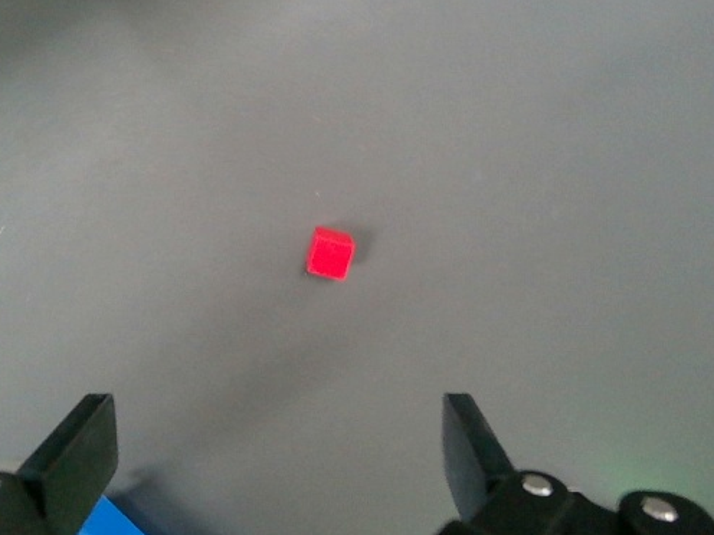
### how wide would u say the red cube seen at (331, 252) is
4.0cm

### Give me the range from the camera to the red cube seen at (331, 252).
51.5cm

